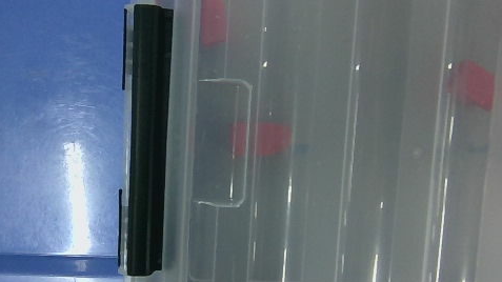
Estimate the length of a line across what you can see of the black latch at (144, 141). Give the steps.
Actual size ≈ 17.5 cm
Endpoints: (139, 275), (151, 5)
Size in the image = √((151 - 139)² + (275 - 5)²) = 270 px
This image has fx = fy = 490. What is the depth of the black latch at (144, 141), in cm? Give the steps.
Distance from the camera = focal length × actual size / size in the image = 490 × 17.5 / 270 = 31.8 cm
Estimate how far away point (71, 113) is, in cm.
48.6
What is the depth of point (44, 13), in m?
0.478
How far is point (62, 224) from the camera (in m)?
0.495
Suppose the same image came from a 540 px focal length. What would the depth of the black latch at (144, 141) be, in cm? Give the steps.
Distance from the camera = focal length × actual size / size in the image = 540 × 17.5 / 270 = 35.0 cm
